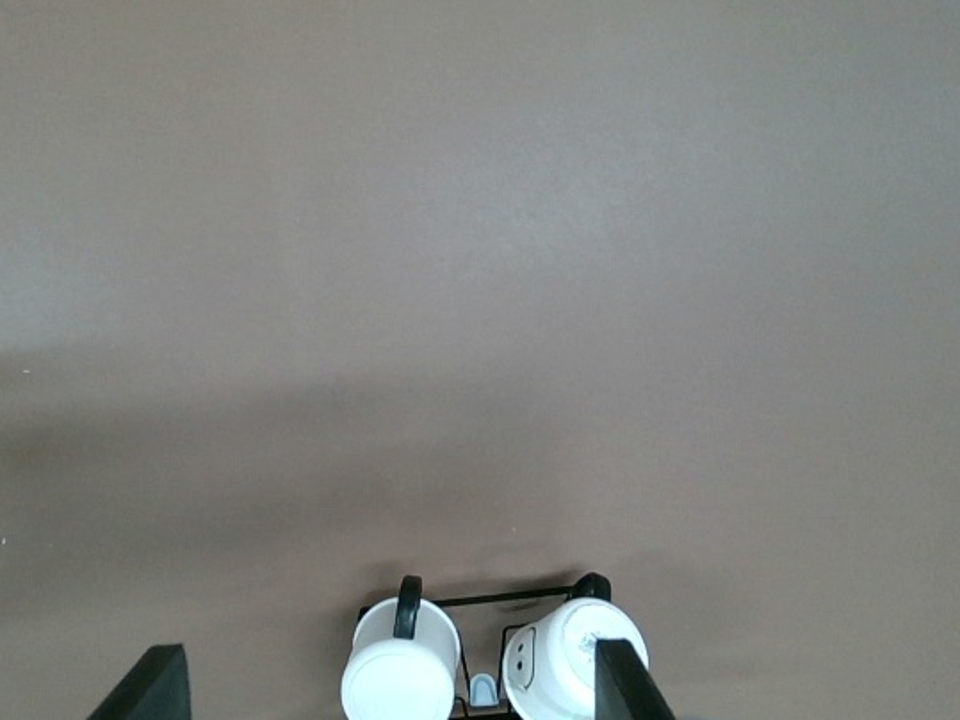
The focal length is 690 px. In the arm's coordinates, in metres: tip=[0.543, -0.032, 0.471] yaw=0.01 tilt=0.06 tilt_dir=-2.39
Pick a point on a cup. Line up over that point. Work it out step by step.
Cup: pixel (396, 692)
Where the gripper would land: (444, 387)
Offset right in the picture ≈ -0.037 m
Offset up in the picture ≈ -0.221 m
Picture right, in the arm's axes = (cos(yaw), sin(yaw)) = (cos(0.01), sin(0.01)) = (1.000, 0.010)
Picture up, in the arm's axes = (-sin(yaw), cos(yaw)) = (-0.010, 1.000)
Move = offset right * picture right + offset up * picture up = -0.037 * (1.000, 0.010) + (-0.221) * (-0.010, 1.000) = (-0.035, -0.221) m
New position = tip + move = (0.543, -0.032) + (-0.035, -0.221) = (0.508, -0.253) m
Length of the move = sqrt((-0.035)^2 + (-0.221)^2) = 0.224 m
Already lined up (within 0.02 m)? 0.224 >= 0.02, so no
